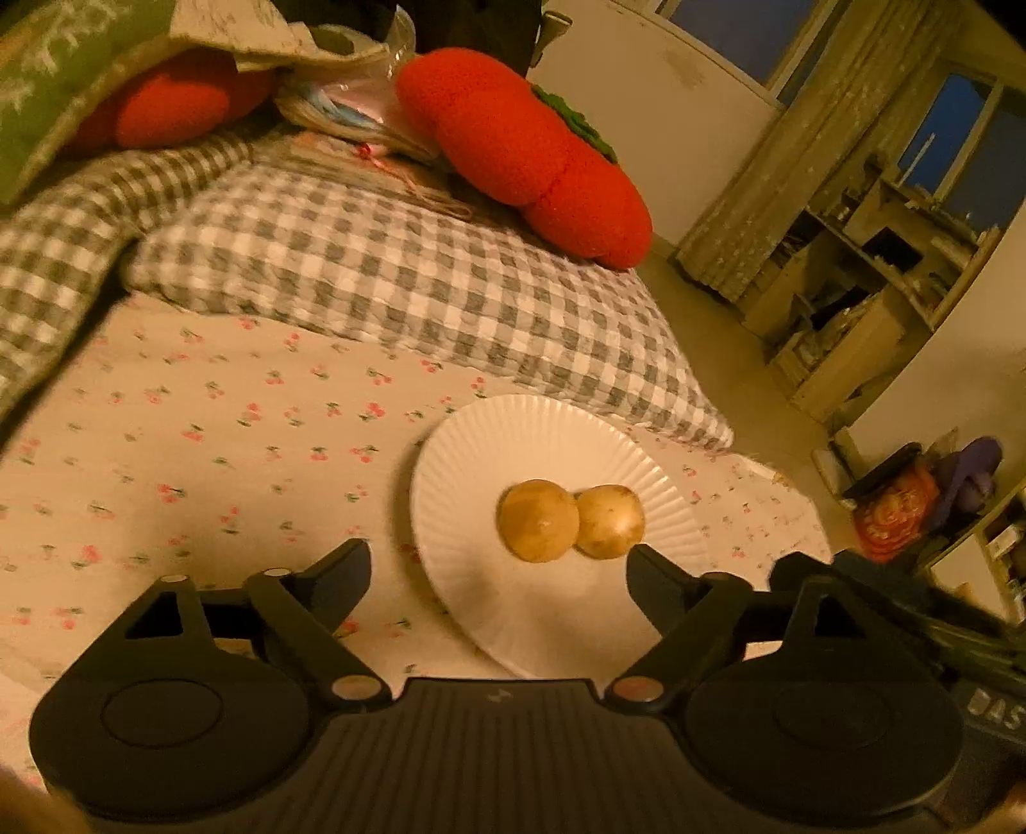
**Suppose two copies of the cherry-print cloth at (218, 450) slid sideways at the same speed in opposite directions. Which way, left or right, is the one that exits the photo last going?
(A) left
(B) right**
(B)

**Which side of centre would the cherry-print cloth at (218, 450) appear on in a copy of this photo wrongly mirrored left-to-right twice, right or left?
(A) right
(B) left**
(B)

